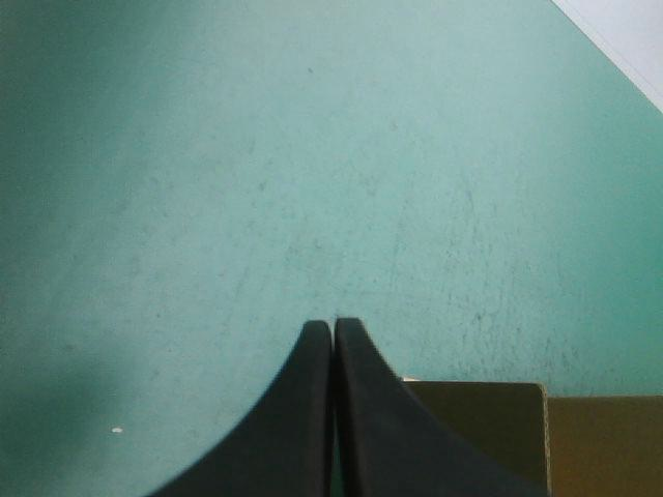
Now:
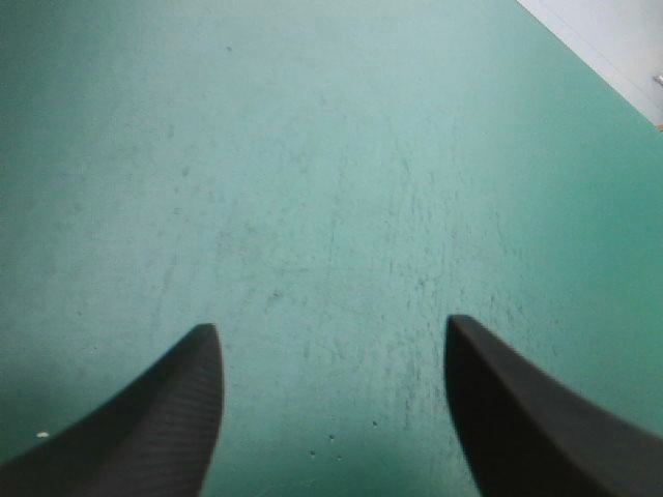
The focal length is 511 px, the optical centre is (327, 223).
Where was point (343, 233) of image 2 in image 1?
[405, 259]
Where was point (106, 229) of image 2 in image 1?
[187, 236]
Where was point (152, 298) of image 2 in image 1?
[224, 307]
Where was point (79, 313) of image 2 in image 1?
[157, 315]
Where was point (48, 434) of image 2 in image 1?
[121, 430]
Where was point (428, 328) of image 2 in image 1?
[482, 364]
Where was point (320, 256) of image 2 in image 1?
[382, 280]
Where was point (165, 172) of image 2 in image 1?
[244, 185]
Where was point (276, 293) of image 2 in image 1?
[338, 313]
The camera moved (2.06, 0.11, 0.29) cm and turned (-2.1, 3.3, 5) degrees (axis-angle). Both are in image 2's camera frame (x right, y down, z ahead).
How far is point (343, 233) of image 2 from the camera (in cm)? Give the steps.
Match in image 1: (405, 259)
Lens distortion: small
With the camera's turn undone = (405, 259) rotated by (2.1, -3.3, -5) degrees = (377, 234)
Shift in x = 377 - 343 = 34 px
Pixels from centre = 377 - 327 = 50 px
Depth = (focal length · move right - pixels from centre · move ahead) / shift = (511 · 2.06 - 50 · 0.29) / 34 = (1052.66 - 14.5) / 34 = 1038.16 / 34 = 30.5 cm
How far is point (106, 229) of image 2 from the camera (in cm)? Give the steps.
Match in image 1: (187, 236)
Lens distortion: small
With the camera's turn undone = (187, 236) rotated by (2.1, -3.3, -5) degrees = (156, 231)
Shift in x = 156 - 106 = 50 px
Pixels from centre = 156 - 327 = -171 px
Depth = (focal length · move right - pixels from centre · move ahead) / shift = (511 · 2.06 - (-171) · 0.29) / 50 = (1052.66 - (-49.59)) / 50 = 1102.25 / 50 = 22.0 cm
